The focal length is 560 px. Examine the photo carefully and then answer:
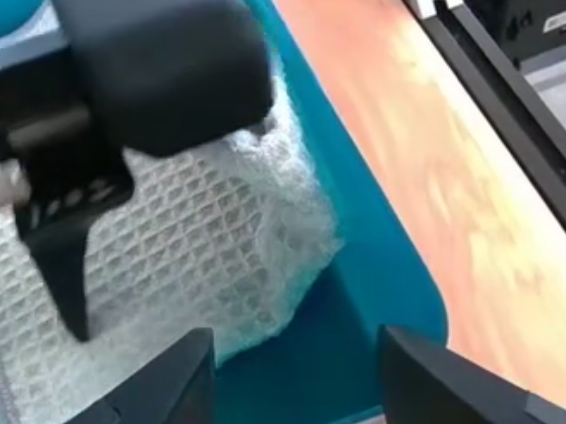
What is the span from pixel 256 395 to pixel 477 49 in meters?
0.17

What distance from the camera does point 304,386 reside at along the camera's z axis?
0.568 feet

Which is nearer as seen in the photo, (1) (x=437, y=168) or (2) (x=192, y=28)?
(2) (x=192, y=28)

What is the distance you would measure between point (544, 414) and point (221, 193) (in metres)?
0.14

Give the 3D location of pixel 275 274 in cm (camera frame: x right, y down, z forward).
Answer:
(-0.3, 2.0, 17.8)

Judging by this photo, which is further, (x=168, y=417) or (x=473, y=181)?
(x=473, y=181)

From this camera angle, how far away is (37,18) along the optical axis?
0.902ft

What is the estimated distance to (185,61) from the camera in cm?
11.0

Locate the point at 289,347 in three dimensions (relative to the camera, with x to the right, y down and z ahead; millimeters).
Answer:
(2, 45, 181)

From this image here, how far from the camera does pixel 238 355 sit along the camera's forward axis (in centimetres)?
18.0

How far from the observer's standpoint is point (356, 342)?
0.585ft

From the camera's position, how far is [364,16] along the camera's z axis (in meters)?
0.26

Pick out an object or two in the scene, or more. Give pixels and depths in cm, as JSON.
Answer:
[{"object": "folded pale mint towel", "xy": [202, 249], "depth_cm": 18.8}]

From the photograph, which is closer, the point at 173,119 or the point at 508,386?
the point at 508,386

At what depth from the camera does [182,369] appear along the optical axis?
0.268 feet

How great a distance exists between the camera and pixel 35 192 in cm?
12.5

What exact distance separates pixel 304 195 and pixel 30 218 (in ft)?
0.28
